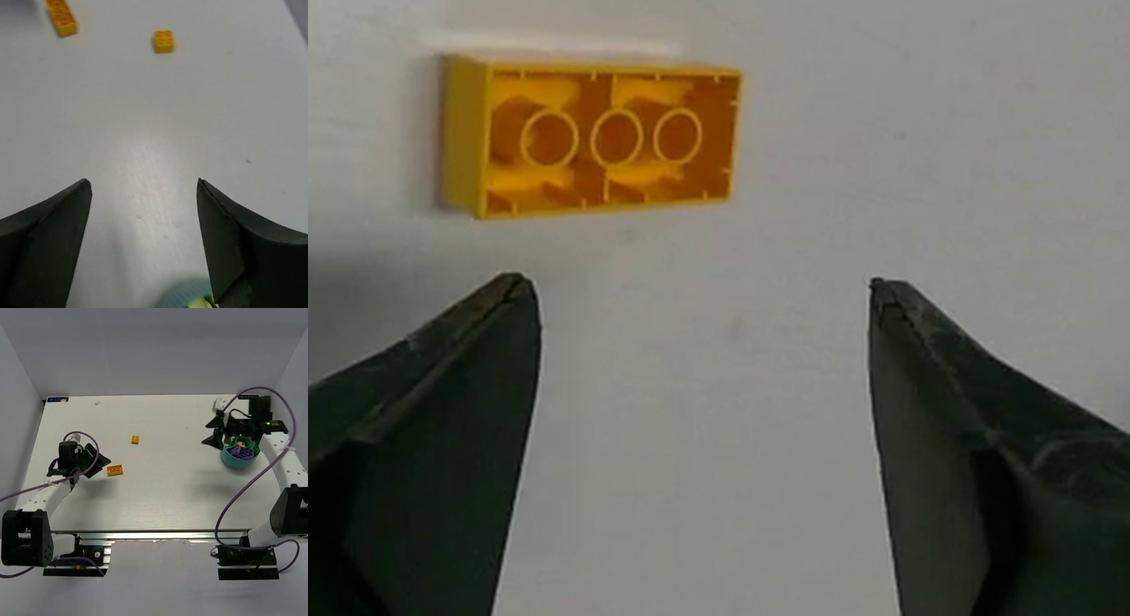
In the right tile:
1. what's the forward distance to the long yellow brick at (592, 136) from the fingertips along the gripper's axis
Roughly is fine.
6 centimetres
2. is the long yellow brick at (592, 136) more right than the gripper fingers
no
